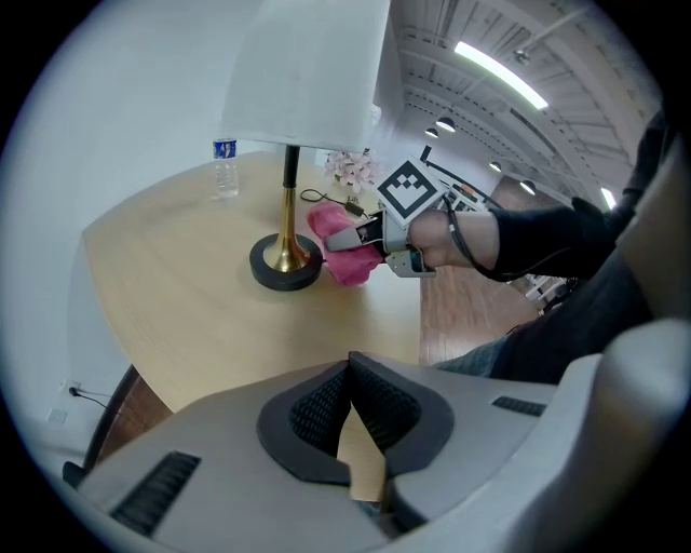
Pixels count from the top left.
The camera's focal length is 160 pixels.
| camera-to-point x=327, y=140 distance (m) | 0.11 |
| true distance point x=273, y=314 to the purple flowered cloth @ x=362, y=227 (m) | not in the image |
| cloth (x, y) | x=351, y=266 |
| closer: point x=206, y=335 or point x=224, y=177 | point x=206, y=335 |
